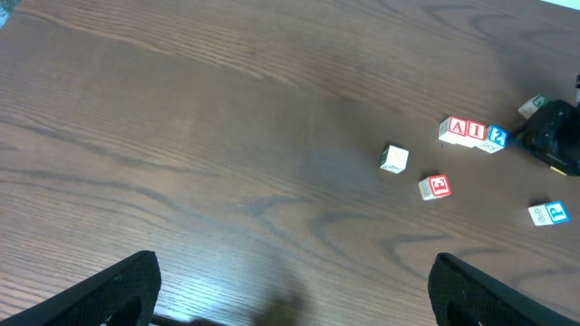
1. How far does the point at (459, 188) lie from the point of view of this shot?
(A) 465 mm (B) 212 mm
A
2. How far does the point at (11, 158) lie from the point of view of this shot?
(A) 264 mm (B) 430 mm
B
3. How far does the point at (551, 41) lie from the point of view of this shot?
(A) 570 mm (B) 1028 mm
A
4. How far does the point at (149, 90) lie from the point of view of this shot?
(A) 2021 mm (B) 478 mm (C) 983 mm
B
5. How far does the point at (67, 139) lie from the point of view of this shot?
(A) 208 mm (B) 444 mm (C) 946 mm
B
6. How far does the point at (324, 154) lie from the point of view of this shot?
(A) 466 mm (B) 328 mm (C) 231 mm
A
